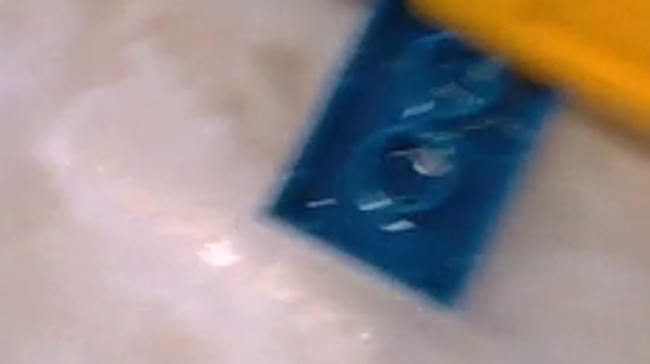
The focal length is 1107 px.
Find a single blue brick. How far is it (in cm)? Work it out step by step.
Position in the image: (421, 174)
Edges: (328, 100), (509, 195)
Apparent size = √((509 − 328)² + (195 − 100)²) = 204 px
Physical size ≈ 3.0 cm
Distance from the camera = focal length × physical size / apparent size = 1107 × 3.0 / 204 = 16.3 cm
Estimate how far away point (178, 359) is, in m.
0.186
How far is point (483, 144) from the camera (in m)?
0.160
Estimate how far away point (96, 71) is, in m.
0.196
